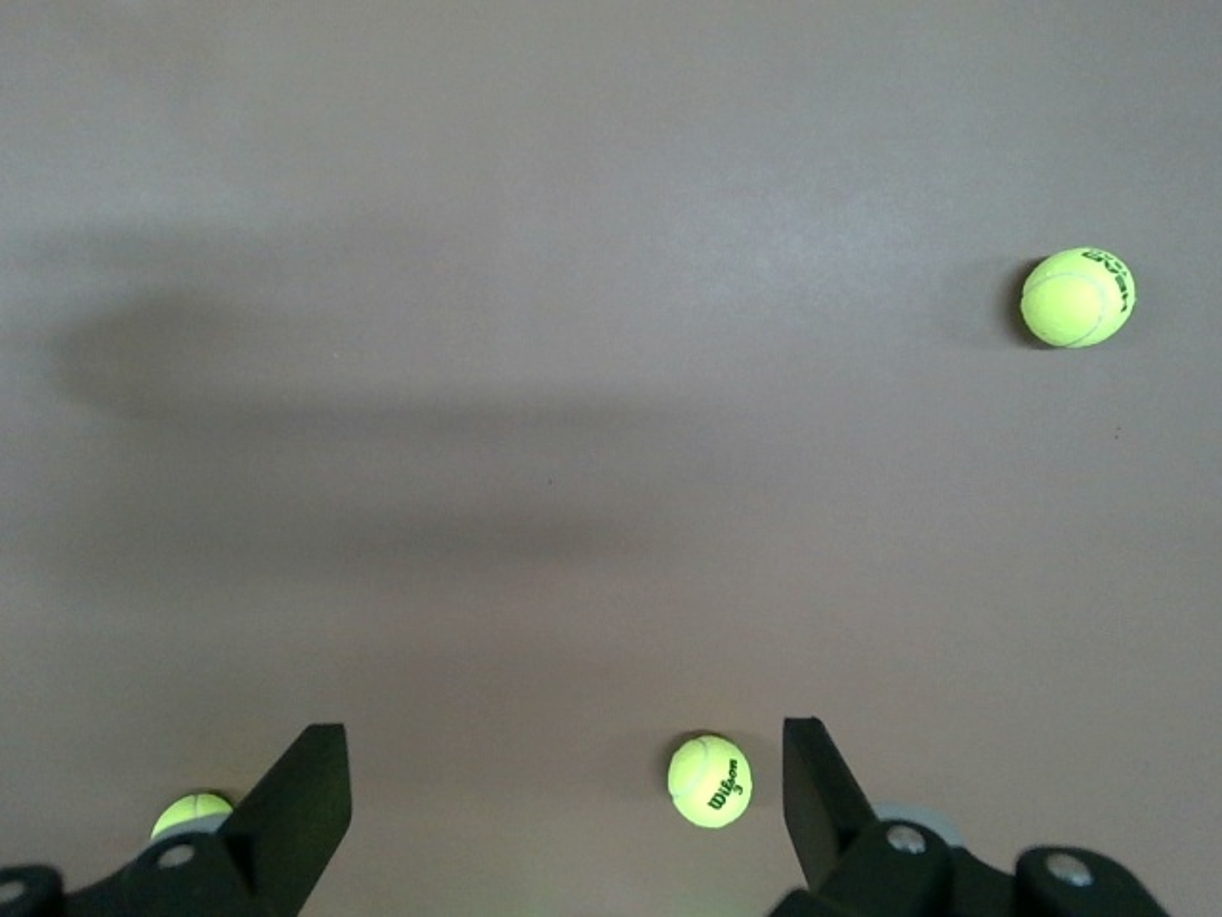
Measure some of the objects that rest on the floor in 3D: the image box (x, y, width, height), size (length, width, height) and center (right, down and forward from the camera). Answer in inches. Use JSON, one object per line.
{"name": "yellow tennis ball", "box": [1022, 248, 114, 100], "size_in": [2.5, 2.3, 2.4], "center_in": [12.4, -4.4, 19.9]}
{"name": "yellow tennis ball", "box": [668, 734, 84, 95], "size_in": [2.4, 2.3, 2.4], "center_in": [3.2, 10.1, 23.8]}

